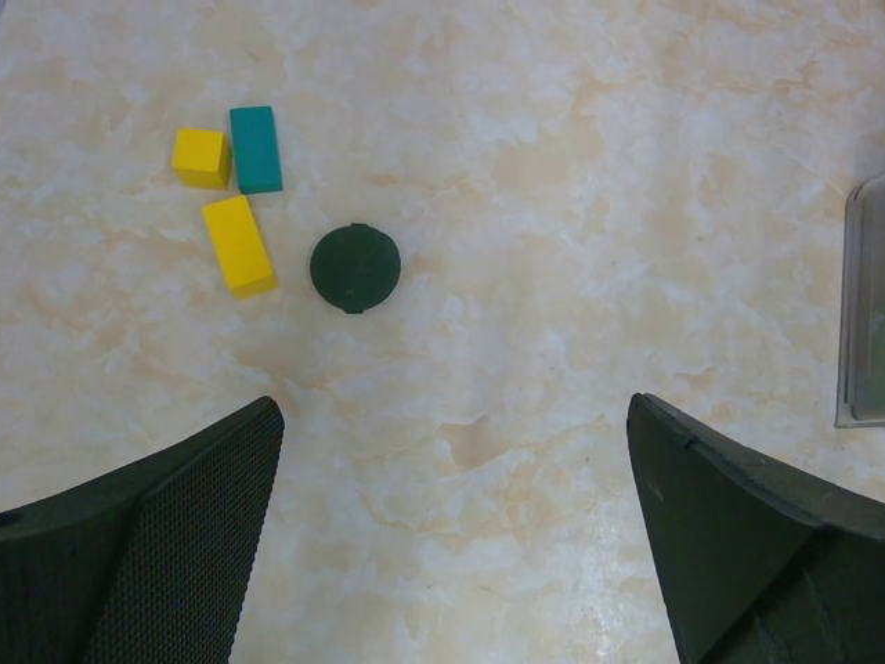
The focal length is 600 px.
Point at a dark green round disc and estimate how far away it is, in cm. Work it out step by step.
Location: (356, 252)
Edge pixels: (315, 247), (394, 287)
Size in the image = sqrt((394 - 315)^2 + (287 - 247)^2) = 89 px
True size: about 5.2 cm
Distance from the camera = focal length * true size / size in the image = 600 * 5.2 / 89 = 35.1 cm
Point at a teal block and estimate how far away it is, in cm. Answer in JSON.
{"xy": [255, 125], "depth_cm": 35.2}
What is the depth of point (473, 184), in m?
0.378
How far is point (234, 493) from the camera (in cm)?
11.6
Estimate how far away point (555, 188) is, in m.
0.385
